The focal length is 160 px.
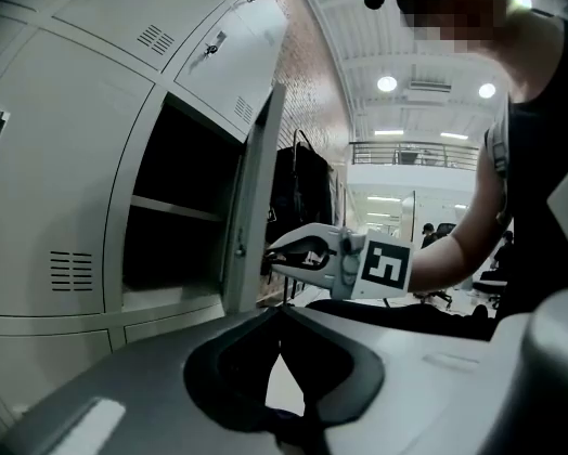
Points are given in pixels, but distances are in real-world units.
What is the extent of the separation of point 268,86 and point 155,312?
0.743 meters

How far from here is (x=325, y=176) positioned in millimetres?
1135

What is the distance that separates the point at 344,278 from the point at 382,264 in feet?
0.183

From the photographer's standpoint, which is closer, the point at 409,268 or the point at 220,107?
the point at 409,268

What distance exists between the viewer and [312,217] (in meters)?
1.145

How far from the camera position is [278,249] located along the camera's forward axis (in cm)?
23.8

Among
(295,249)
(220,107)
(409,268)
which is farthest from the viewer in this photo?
(220,107)

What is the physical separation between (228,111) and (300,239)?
0.390 meters

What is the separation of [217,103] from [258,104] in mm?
176

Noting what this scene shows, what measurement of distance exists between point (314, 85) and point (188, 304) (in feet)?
8.888

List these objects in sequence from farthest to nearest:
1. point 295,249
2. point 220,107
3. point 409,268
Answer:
point 220,107
point 295,249
point 409,268

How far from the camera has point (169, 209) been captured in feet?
0.933

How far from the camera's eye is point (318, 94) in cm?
192.9

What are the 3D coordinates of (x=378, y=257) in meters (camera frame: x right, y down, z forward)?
(0.112, 0.035, 0.175)

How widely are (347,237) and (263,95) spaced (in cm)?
56.4

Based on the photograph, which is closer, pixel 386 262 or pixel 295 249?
pixel 386 262

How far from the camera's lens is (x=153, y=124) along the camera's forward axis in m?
0.229

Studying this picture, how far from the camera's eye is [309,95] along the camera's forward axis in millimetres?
1738

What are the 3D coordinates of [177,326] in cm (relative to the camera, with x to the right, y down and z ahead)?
(-23.4, 21.5, 28.7)

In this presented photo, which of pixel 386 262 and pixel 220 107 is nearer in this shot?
pixel 386 262

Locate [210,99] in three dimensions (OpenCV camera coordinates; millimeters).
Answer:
(-177, -312, 320)

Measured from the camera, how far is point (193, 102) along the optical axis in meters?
0.286

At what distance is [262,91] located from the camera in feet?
1.536
